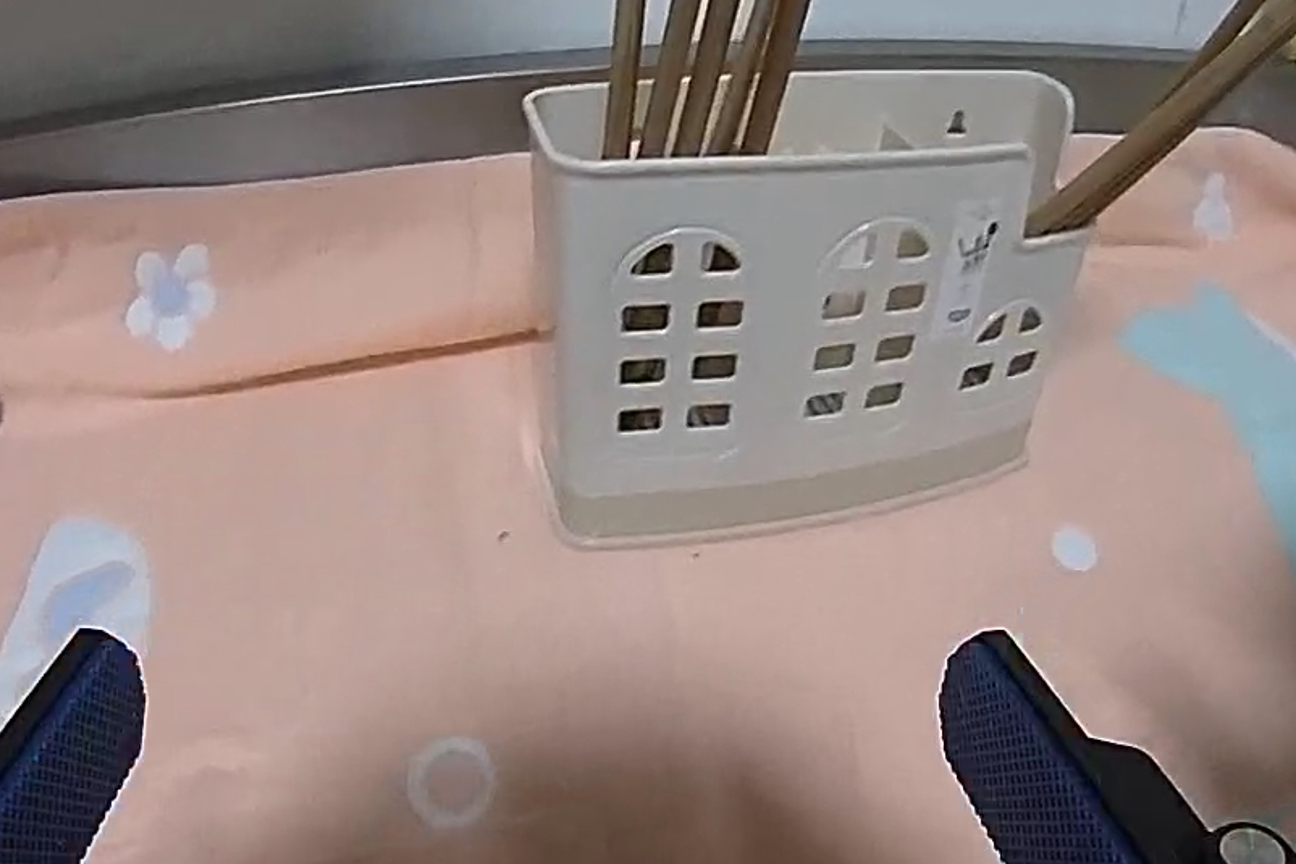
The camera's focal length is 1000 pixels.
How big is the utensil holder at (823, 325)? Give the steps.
Actual size ≈ 15.5 cm
Edges: (801, 72), (826, 517)
Size in the image = √((826 - 801)² + (517 - 72)²) = 446 px
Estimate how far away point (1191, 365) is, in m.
0.41
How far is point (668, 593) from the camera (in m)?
0.32
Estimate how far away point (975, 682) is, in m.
0.10
